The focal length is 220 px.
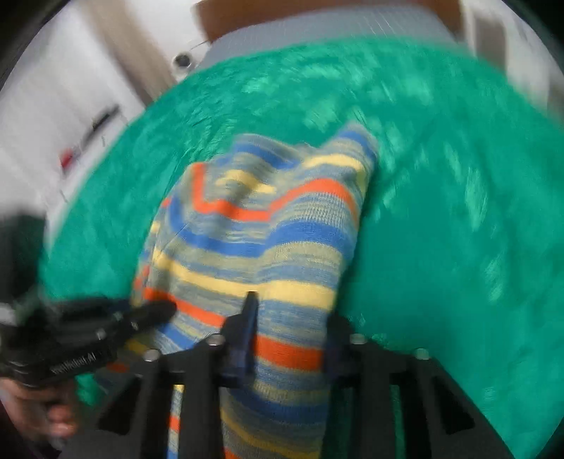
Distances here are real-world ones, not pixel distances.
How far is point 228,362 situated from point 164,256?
110 mm

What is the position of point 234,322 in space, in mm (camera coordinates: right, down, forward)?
(-23, 37, 92)

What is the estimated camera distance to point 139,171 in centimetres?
29.4

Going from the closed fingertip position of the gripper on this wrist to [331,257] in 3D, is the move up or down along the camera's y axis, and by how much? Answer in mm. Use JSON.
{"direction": "up", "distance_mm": 29}

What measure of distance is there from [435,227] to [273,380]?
12.8cm

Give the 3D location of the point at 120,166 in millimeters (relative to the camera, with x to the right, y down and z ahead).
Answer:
(-373, -168, 361)

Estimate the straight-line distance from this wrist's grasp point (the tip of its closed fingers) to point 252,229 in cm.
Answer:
5.1

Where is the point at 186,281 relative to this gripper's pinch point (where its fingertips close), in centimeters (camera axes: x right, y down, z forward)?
(-7.0, -0.9, 0.9)

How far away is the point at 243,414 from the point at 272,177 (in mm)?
157

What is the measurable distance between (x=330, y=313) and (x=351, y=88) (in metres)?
0.289

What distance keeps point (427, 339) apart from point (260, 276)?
9.8cm

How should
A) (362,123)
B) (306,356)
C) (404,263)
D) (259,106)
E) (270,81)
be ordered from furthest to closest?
(270,81)
(259,106)
(362,123)
(404,263)
(306,356)

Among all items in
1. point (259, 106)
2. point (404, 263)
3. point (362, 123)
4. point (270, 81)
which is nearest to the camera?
point (404, 263)

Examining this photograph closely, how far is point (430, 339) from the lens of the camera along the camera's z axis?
0.287 feet

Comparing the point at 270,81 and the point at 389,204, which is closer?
the point at 389,204

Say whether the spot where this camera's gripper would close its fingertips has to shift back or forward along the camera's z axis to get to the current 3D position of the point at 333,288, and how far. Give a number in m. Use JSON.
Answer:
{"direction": "back", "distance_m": 0.033}

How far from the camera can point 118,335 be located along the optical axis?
106 mm

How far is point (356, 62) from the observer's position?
0.296m

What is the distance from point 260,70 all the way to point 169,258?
1.649 ft

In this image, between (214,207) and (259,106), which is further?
(259,106)

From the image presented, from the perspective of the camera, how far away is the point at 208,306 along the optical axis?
126 mm

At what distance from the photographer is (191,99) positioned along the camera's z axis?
0.442 metres

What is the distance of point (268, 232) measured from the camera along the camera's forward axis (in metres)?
0.128

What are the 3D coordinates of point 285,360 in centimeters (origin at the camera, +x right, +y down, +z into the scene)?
(0.0, 4.9, 8.0)

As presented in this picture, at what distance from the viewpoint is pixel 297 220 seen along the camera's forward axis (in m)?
0.111

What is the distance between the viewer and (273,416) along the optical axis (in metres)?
0.074

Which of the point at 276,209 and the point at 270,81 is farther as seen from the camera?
the point at 270,81
